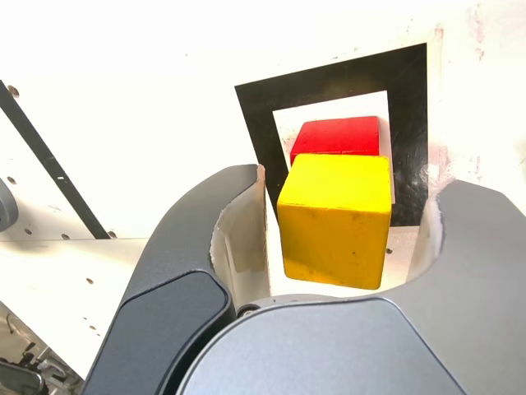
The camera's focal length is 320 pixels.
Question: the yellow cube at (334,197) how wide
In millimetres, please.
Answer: about 38 millimetres

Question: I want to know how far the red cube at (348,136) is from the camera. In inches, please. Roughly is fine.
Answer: about 6 inches

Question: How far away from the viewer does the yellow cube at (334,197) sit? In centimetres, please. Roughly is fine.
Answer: about 12 centimetres

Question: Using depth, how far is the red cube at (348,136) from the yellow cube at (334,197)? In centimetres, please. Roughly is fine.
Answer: about 5 centimetres

